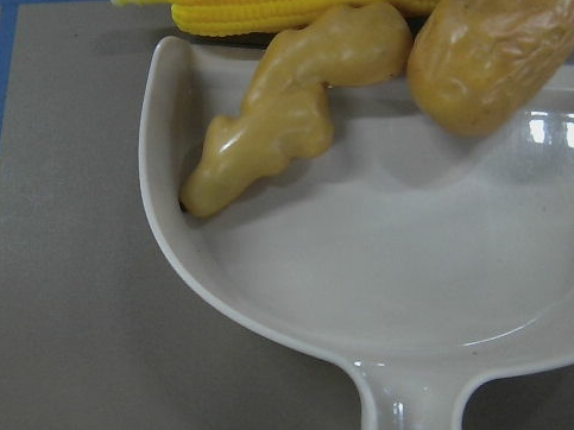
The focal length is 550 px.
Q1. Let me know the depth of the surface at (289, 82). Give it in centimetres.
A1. Around 25 centimetres

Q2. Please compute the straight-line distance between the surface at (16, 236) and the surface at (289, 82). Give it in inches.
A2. Around 6 inches

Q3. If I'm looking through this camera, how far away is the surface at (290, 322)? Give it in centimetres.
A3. Around 25 centimetres

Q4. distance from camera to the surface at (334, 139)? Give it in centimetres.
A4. Around 28 centimetres

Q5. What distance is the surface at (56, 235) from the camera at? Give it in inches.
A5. Around 10 inches

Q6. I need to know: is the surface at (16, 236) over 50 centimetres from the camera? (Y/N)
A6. N

